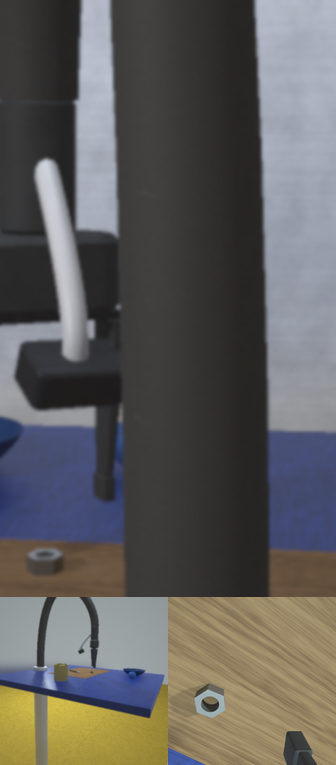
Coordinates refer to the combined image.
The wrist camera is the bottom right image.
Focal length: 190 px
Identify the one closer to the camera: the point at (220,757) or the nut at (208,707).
The nut at (208,707)

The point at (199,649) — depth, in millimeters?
About 120 mm

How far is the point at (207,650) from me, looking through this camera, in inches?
About 4.8 in

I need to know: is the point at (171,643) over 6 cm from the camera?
Yes

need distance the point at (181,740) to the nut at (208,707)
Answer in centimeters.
About 4.1 cm

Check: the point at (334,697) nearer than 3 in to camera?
No

